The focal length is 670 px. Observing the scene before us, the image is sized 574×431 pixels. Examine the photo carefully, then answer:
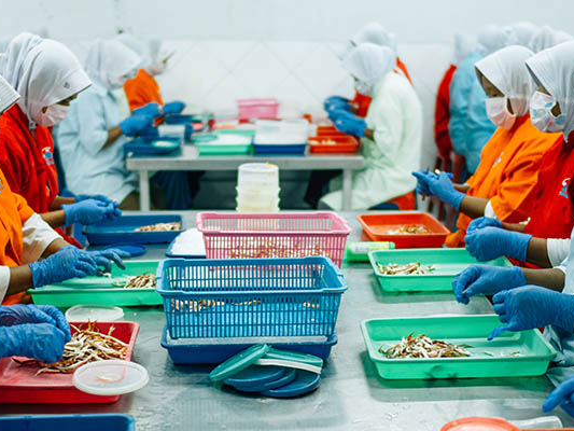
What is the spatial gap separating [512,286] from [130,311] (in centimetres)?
127

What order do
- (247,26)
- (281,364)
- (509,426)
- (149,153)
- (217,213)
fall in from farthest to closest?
(247,26) → (149,153) → (217,213) → (281,364) → (509,426)

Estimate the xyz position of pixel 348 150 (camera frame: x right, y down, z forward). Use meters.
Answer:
(0.46, -0.49, 5.06)

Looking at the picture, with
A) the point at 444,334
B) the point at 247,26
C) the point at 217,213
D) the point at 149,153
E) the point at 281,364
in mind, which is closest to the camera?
the point at 281,364

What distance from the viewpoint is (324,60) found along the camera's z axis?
6.85 m

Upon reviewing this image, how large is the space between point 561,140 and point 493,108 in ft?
1.80

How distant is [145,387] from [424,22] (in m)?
5.85

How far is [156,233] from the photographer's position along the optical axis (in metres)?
3.05

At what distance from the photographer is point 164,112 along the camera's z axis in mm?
6117

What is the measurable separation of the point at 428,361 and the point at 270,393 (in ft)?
1.43

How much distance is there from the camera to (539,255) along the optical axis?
99.5 inches

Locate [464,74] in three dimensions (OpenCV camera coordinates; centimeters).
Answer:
(155, -123, 598)

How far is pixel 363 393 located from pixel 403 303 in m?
0.67

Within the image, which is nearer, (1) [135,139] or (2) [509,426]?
(2) [509,426]

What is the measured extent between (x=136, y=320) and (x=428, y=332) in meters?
0.95

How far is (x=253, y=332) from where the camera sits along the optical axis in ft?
6.37

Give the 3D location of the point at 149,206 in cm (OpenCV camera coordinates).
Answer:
(-101, -7, 487)

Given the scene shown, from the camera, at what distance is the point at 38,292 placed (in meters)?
2.32

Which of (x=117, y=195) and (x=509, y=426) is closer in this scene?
(x=509, y=426)

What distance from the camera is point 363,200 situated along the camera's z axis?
4946 mm

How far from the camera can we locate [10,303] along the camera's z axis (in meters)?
2.40

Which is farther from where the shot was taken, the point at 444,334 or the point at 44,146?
the point at 44,146

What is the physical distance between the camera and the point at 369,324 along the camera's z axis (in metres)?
2.10
